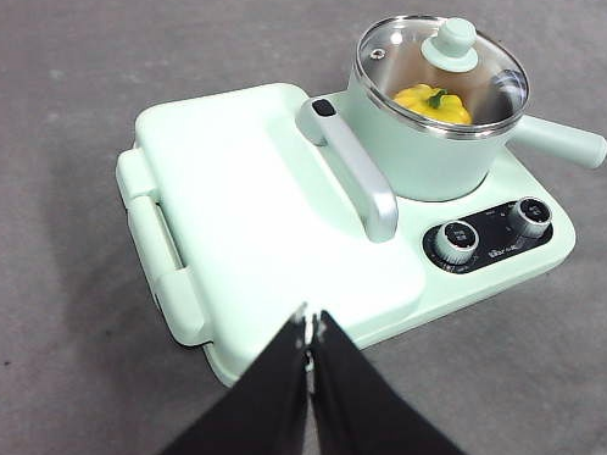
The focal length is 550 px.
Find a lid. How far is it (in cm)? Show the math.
Location: (443, 55)
Edge pixels: (356, 58), (527, 90)
Span in the image = sqrt((527 - 356)^2 + (90 - 58)^2) = 174 px
Actual span: about 14.9 cm
Distance from the camera = focal length * actual span / span in the image = 550 * 14.9 / 174 = 47.1 cm
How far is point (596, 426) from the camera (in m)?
0.45
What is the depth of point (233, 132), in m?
0.48
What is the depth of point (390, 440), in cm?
7.4
